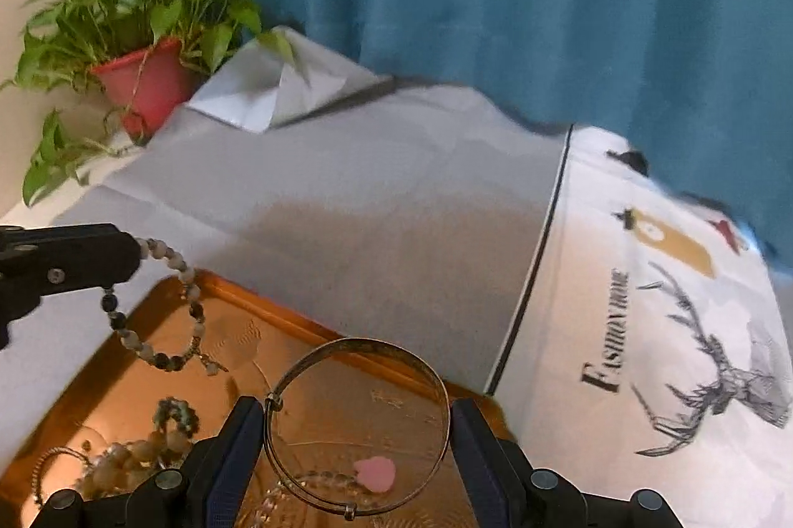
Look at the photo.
the pink heart charm aperture needed (centimeters): 2.0
the pink heart charm range from camera (centimeters): 17.5
